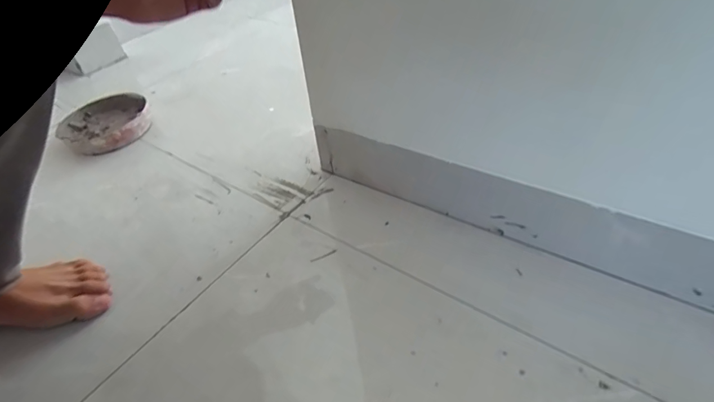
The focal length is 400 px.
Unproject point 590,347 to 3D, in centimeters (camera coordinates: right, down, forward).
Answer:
(25.1, 15.7, 42.7)

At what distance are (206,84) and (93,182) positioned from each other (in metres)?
0.429

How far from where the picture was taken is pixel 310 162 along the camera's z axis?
0.711 m

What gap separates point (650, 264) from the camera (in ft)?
1.484

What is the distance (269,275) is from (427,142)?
27.7 cm

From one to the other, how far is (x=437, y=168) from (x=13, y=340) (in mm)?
572

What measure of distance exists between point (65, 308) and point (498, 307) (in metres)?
0.530

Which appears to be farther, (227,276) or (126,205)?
(126,205)

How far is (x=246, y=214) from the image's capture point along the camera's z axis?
62.7 cm

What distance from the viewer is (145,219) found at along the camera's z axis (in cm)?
63.9

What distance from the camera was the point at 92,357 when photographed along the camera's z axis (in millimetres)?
486

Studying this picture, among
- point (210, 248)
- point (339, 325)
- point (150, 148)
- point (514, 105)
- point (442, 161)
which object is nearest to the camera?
point (514, 105)

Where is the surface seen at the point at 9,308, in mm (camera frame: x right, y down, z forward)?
(-410, 127, 469)

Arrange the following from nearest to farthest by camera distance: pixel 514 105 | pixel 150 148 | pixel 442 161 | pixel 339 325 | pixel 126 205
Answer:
pixel 514 105 → pixel 339 325 → pixel 442 161 → pixel 126 205 → pixel 150 148

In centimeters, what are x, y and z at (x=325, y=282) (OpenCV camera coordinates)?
(-4.1, 10.7, 52.5)

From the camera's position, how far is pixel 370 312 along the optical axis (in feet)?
1.592

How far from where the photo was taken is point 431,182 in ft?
1.872

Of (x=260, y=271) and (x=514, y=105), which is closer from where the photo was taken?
(x=514, y=105)

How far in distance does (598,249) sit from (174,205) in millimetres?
620

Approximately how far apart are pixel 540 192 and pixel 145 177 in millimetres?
650

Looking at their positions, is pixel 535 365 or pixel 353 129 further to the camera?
pixel 353 129

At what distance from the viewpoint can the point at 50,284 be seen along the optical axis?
0.509 meters

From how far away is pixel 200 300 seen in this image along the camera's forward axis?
51.9 centimetres
